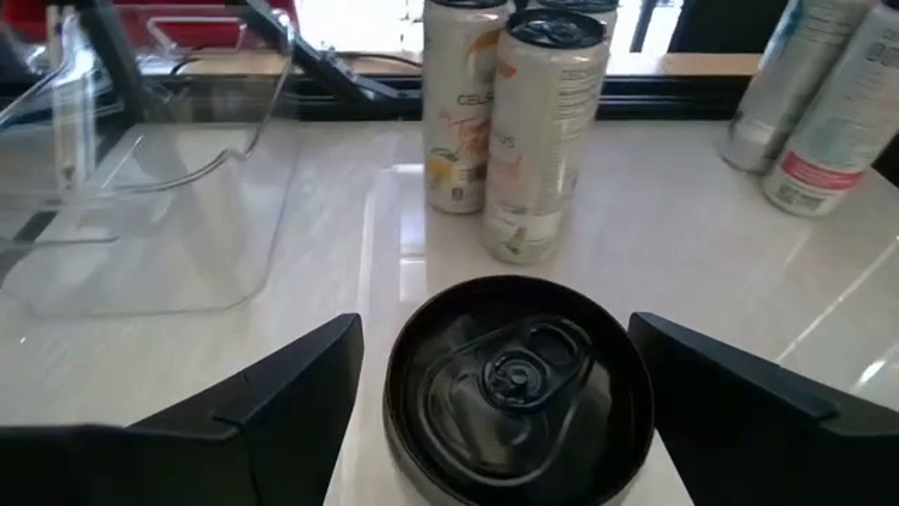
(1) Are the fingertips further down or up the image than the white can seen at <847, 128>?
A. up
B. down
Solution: B.
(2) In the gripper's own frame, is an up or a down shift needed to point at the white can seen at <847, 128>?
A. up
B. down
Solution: A.
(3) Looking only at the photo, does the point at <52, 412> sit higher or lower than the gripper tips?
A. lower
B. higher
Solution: A.
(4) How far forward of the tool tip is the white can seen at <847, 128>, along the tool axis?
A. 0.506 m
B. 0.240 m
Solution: B.
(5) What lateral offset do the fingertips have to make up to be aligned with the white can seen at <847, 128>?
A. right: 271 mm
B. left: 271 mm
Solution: A.
